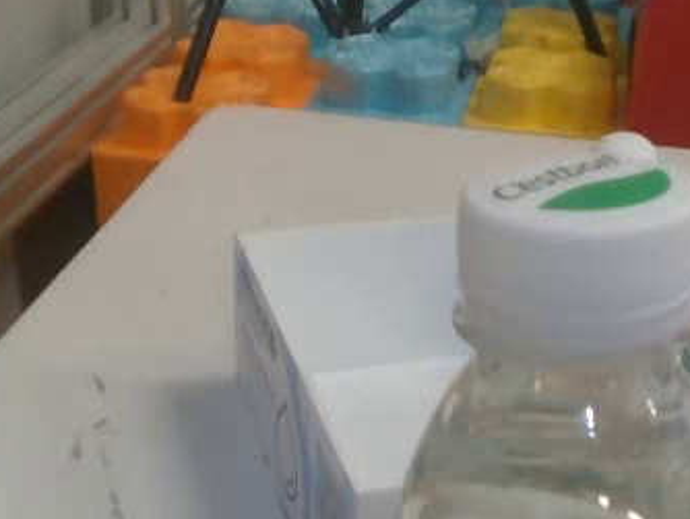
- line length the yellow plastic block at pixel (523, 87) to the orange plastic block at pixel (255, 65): 0.246 meters
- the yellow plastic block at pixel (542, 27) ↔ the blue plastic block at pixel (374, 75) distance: 0.222 meters
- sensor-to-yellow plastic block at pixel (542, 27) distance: 1.263 meters
